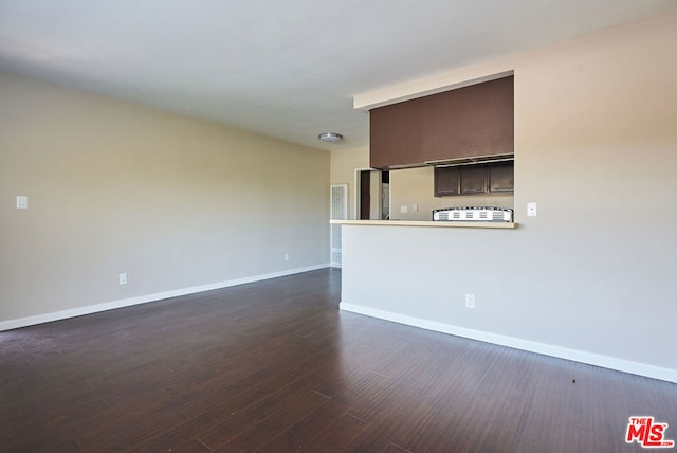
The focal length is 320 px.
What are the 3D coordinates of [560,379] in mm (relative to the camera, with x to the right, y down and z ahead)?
(1532, 1057, 2184)

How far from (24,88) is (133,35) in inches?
67.8

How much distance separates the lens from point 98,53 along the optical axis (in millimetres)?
2713

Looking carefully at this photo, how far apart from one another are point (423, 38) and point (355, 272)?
95.2 inches

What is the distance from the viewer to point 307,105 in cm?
394

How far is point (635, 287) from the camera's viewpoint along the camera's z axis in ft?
7.43

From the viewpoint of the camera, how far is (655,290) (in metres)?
2.21

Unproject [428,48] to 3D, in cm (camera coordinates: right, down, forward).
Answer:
(74, -146, 259)

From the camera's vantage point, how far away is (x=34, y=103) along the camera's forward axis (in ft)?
10.6

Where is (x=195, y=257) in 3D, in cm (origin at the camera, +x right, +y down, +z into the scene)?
(-209, 46, 461)

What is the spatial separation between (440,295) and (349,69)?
2.34 meters

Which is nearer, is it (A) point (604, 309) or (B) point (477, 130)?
(A) point (604, 309)

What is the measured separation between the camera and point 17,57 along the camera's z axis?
2773 millimetres

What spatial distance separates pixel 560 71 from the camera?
2516 mm

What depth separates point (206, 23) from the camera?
2.28 metres

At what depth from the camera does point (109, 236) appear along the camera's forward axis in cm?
376

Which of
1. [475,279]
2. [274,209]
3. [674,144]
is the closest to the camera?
[674,144]

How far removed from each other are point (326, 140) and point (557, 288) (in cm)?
416

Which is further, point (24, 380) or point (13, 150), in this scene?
point (13, 150)

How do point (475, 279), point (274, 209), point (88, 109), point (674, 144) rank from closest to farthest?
point (674, 144)
point (475, 279)
point (88, 109)
point (274, 209)

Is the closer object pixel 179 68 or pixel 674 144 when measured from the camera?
pixel 674 144

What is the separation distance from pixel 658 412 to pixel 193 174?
515 centimetres

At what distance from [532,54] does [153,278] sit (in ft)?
15.8
